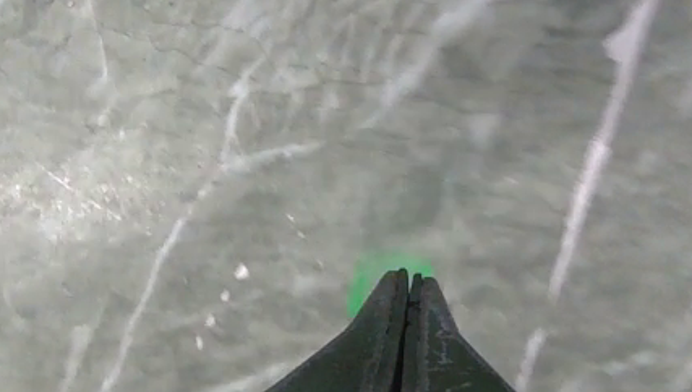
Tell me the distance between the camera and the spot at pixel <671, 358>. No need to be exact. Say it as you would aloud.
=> Twenty-four centimetres
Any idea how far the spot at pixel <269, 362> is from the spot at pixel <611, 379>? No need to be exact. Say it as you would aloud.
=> Twelve centimetres
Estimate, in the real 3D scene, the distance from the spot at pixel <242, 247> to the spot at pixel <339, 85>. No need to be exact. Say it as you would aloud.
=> Six centimetres
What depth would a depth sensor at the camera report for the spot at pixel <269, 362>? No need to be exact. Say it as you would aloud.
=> Twenty-four centimetres
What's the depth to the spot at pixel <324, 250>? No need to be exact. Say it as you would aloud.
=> Twenty-two centimetres
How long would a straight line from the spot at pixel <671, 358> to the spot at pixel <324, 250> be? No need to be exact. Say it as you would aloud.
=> Thirteen centimetres
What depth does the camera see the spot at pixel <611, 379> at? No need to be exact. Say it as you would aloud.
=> Twenty-four centimetres
